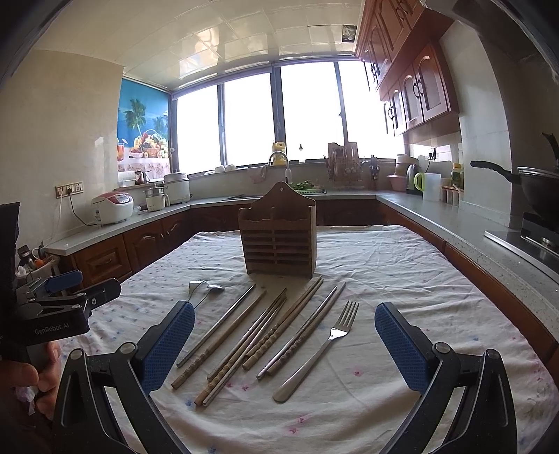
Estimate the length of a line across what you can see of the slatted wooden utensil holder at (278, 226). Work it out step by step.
Real size ≈ 19.2 cm
Edges: (277, 183), (277, 274)
Size in the image = 274 − 183 = 91 px
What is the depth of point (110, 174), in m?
1.30
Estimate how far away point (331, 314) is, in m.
0.30
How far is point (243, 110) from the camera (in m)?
2.04
